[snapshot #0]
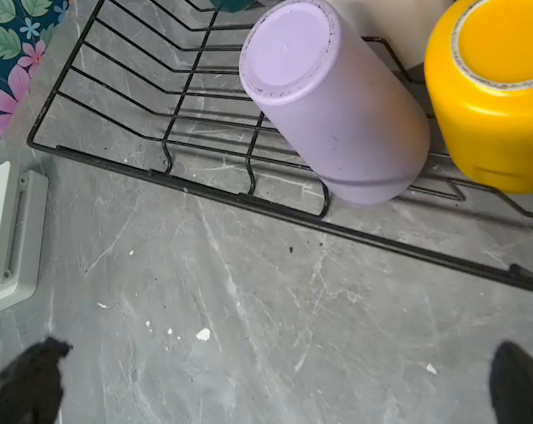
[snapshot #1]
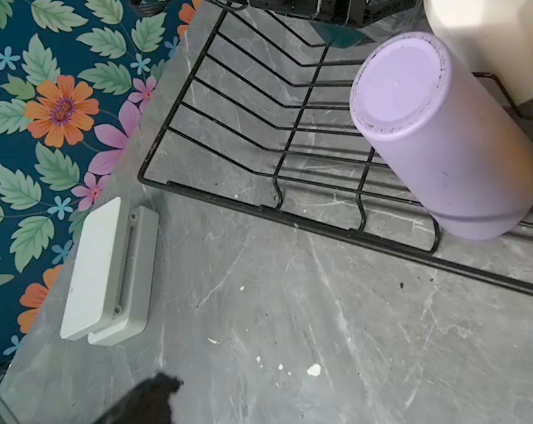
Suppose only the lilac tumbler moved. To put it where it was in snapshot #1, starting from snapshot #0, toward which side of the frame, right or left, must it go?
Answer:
right
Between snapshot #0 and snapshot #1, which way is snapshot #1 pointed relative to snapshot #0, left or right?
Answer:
left
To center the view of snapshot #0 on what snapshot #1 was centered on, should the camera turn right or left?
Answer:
left
